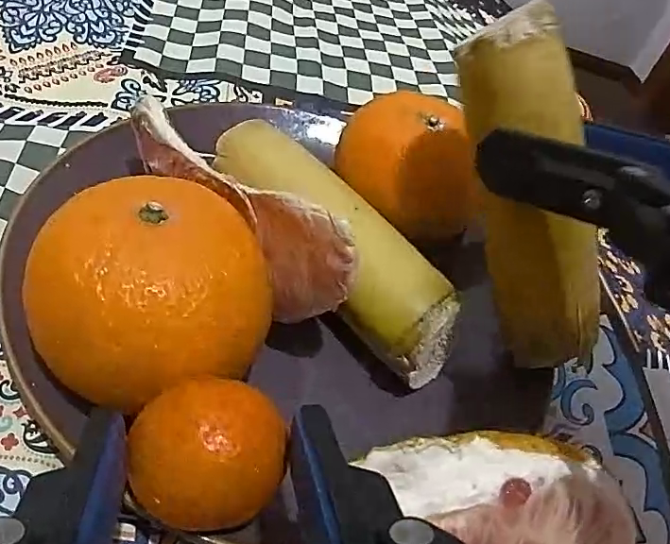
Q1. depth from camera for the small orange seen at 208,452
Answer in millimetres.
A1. ~106 mm

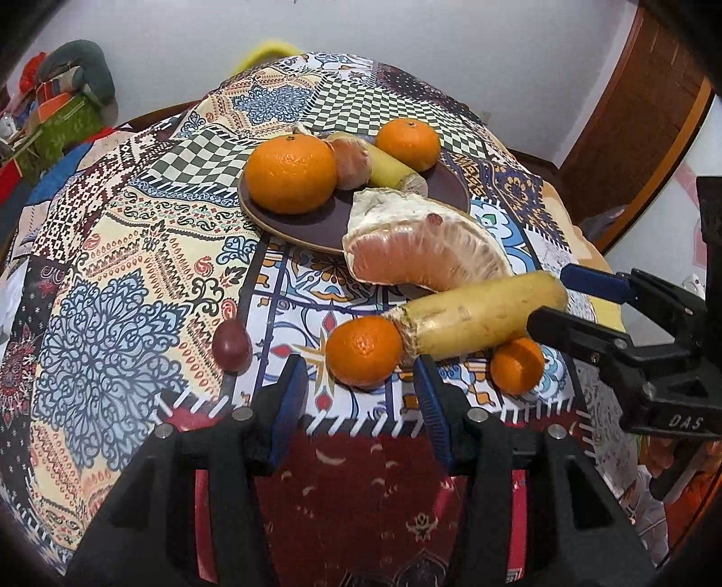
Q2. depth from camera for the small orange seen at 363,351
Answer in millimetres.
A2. ~118 mm

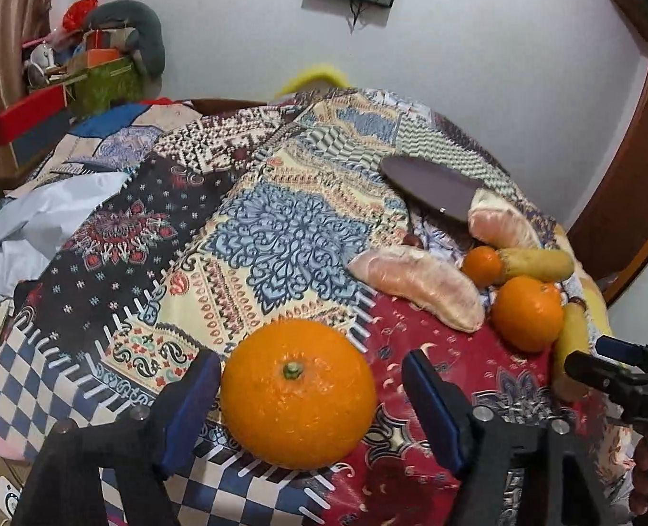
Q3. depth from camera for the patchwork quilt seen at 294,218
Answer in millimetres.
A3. ~214 mm

